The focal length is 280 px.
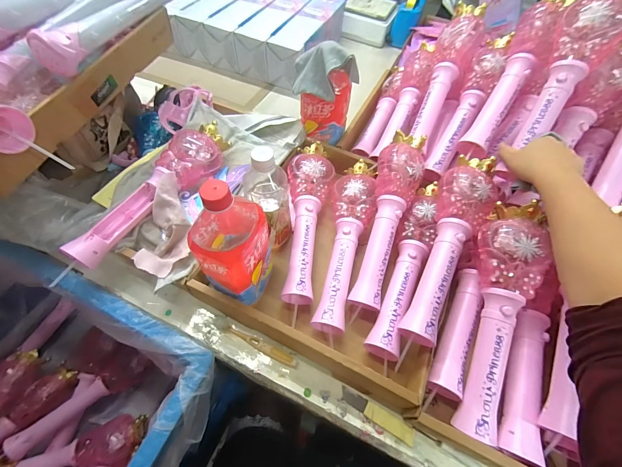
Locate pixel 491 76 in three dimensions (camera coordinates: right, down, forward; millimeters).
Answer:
(340, -294, 532)

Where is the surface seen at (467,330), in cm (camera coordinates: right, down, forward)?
(22.0, 13.7, 39.8)

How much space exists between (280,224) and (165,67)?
0.621 metres

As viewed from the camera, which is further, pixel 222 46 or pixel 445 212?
pixel 222 46

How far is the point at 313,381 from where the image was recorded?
399mm

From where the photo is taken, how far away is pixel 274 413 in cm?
60.6

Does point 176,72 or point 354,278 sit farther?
point 176,72

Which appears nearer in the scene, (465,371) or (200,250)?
(200,250)

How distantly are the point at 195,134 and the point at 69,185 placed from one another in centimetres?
23.9

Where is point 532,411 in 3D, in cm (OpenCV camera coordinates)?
(27.1, 21.7, 34.6)

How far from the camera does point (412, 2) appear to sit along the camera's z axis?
0.847 m

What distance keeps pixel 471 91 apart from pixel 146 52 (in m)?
0.581

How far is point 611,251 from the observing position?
0.851 ft

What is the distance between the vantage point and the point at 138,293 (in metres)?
0.450

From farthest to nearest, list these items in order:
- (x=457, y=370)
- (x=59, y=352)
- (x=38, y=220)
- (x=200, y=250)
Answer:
(x=59, y=352), (x=38, y=220), (x=457, y=370), (x=200, y=250)

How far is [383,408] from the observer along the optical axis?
38.1cm

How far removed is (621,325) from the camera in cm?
22.8

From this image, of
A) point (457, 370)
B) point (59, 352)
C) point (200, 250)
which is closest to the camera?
point (200, 250)

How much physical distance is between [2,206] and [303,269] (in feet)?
1.415

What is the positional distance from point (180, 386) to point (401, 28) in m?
1.079

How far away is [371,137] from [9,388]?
0.955 metres

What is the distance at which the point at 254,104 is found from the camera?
720mm

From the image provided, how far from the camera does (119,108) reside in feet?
1.688
